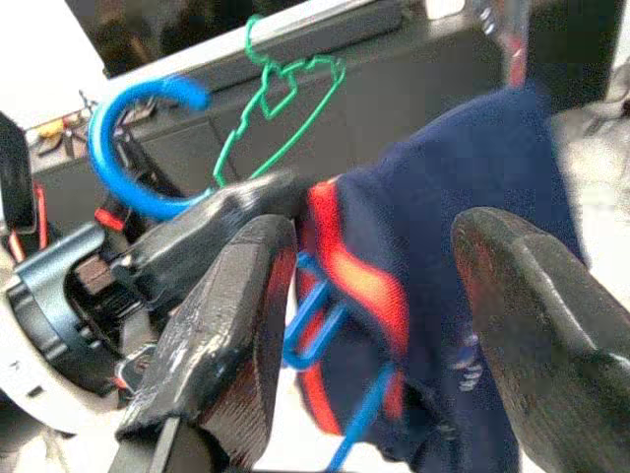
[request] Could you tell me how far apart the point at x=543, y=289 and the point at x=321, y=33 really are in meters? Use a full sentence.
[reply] distance from the point at x=543, y=289 to the point at x=321, y=33 is roughly 1.071 metres
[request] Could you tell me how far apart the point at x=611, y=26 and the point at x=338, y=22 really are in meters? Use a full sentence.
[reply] distance from the point at x=611, y=26 to the point at x=338, y=22 is roughly 0.646 metres
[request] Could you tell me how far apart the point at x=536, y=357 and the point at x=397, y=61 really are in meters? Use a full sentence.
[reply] distance from the point at x=536, y=357 to the point at x=397, y=61 is roughly 0.985 metres
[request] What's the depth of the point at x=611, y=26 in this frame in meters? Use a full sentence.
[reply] The photo places the point at x=611, y=26 at a depth of 0.929 metres.
